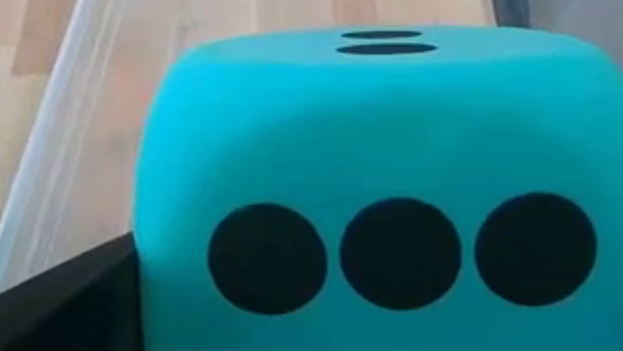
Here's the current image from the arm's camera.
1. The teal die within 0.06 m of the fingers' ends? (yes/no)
yes
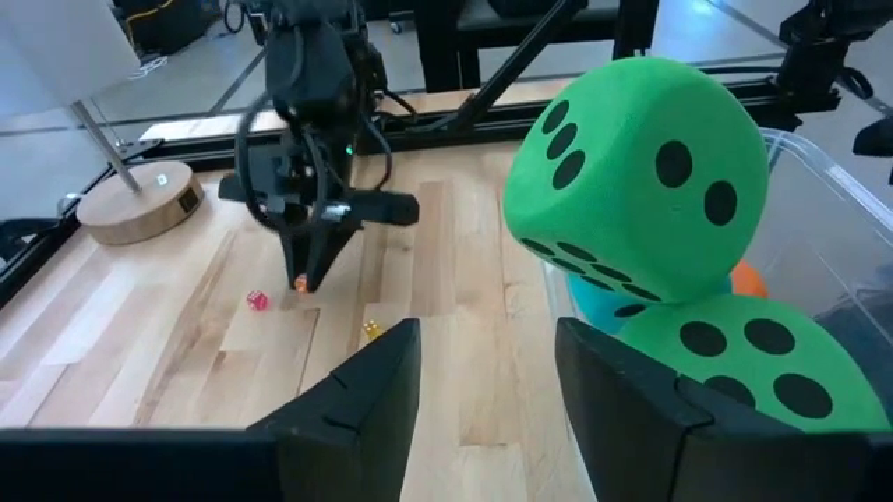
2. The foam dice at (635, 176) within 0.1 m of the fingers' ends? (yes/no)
yes
